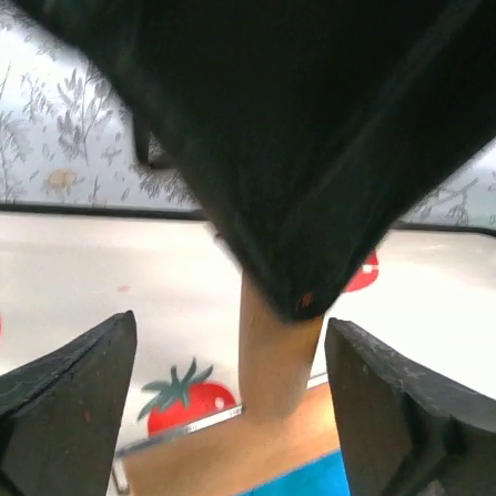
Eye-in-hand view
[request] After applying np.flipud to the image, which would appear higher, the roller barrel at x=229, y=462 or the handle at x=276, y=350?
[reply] The roller barrel.
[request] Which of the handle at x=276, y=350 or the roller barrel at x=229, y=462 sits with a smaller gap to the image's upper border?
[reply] The handle.
